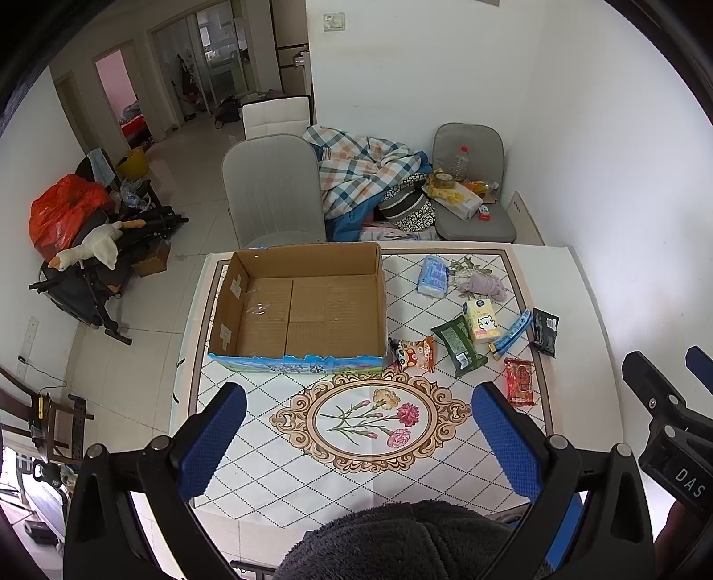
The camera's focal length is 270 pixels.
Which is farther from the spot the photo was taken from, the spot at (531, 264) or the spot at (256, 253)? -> the spot at (531, 264)
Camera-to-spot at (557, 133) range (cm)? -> about 68.0 centimetres
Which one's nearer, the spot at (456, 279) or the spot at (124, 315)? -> the spot at (456, 279)
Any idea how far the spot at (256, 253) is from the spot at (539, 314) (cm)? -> about 68.6 centimetres
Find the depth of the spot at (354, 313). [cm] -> about 58.5 centimetres
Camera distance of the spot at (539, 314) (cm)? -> about 57.3 centimetres
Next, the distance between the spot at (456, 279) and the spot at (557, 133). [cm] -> about 78.2 centimetres
